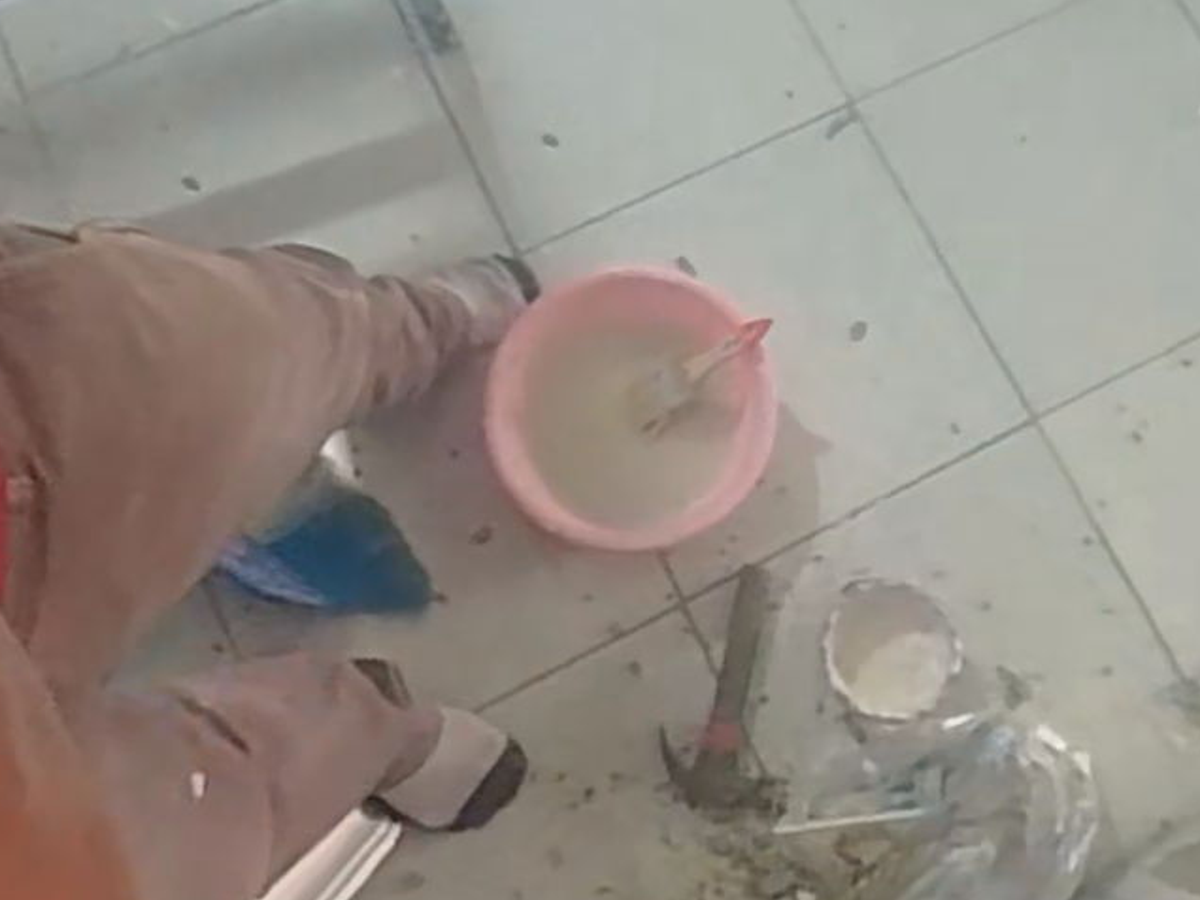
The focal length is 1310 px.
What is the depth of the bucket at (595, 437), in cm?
128.9
